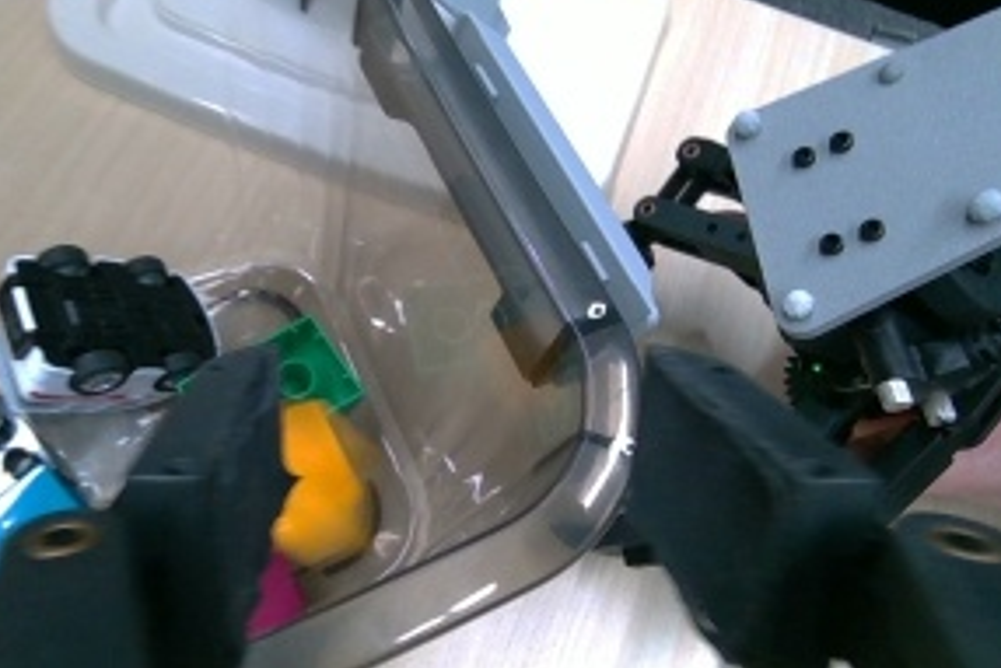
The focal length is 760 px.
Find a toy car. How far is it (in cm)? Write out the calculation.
Pixel: (103, 340)
Edge pixels: (5, 327), (211, 327)
Span in pixels = 211 - 5 = 206 px
Real span: about 6.1 cm
Depth = focal length * real span / span in pixels = 760 * 6.1 / 206 = 22.5 cm
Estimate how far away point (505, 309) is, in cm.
15.6
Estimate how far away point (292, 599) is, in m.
0.221
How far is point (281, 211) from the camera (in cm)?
29.1
